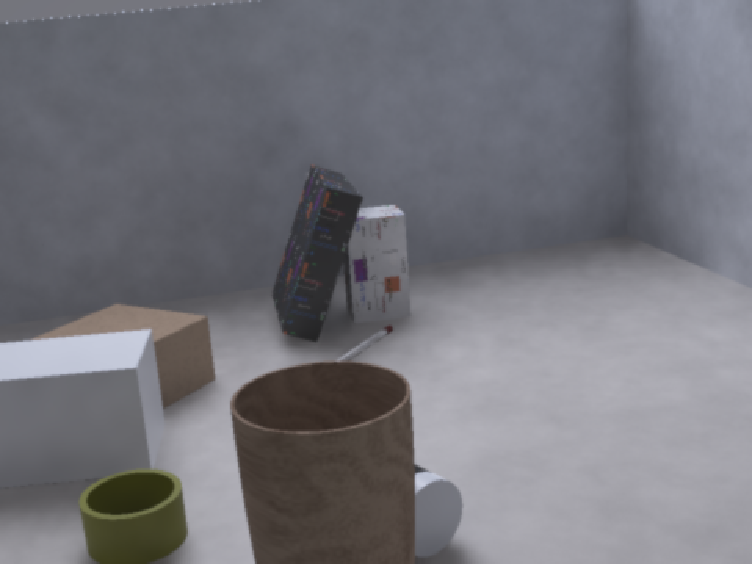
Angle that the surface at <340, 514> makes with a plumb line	2 deg
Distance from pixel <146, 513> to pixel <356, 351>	37.0 cm
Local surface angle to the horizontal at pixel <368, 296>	90 deg
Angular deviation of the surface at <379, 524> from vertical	2 deg
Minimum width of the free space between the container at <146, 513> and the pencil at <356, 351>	25.6 cm
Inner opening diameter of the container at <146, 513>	5.8 cm
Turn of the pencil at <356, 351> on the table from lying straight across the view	61 deg
